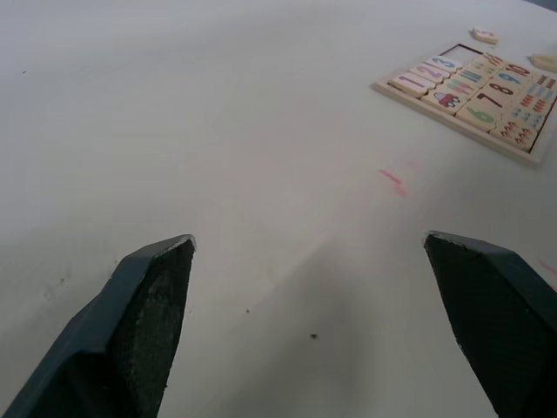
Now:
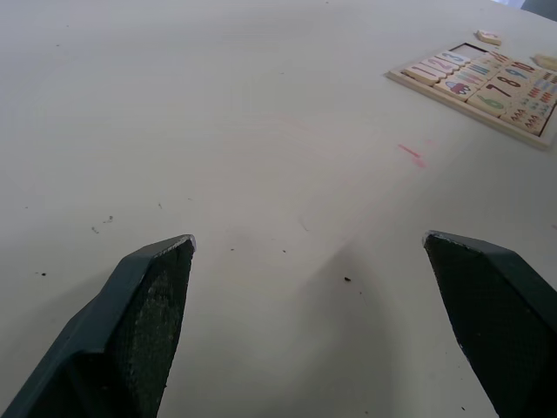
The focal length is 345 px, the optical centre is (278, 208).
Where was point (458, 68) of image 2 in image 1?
[448, 75]
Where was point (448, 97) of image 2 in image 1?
[436, 110]
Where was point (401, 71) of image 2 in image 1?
[388, 82]
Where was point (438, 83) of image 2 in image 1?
[426, 95]
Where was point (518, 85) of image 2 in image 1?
[510, 93]
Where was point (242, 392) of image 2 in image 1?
out of view
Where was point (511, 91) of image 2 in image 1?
[503, 100]
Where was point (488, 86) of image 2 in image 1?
[479, 96]
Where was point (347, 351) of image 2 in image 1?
out of view
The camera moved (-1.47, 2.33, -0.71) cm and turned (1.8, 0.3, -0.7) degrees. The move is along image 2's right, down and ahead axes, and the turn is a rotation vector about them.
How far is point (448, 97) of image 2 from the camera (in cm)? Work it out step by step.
In image 1: (436, 110)
Lens distortion: small
With the camera's turn undone = (436, 110) rotated by (-1.8, -0.3, 0.7) degrees = (434, 124)
Parallax in y = 124 - 97 = 27 px
Pixels from centre = 124 - 208 = -84 px
Depth = (focal length * move down - pixels from centre * move ahead) / parallax = (345 * 2.33 - (-84) * (-0.71)) / 27 = (803.85 - 59.64) / 27 = 744.21 / 27 = 27.6 cm
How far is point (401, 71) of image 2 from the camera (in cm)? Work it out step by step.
In image 1: (388, 82)
Lens distortion: small
With the camera's turn undone = (388, 82) rotated by (-1.8, -0.3, 0.7) degrees = (386, 96)
Parallax in y = 96 - 71 = 25 px
Pixels from centre = 96 - 208 = -112 px
Depth = (focal length * move down - pixels from centre * move ahead) / parallax = (345 * 2.33 - (-112) * (-0.71)) / 25 = (803.85 - 79.52) / 25 = 724.33 / 25 = 29.0 cm
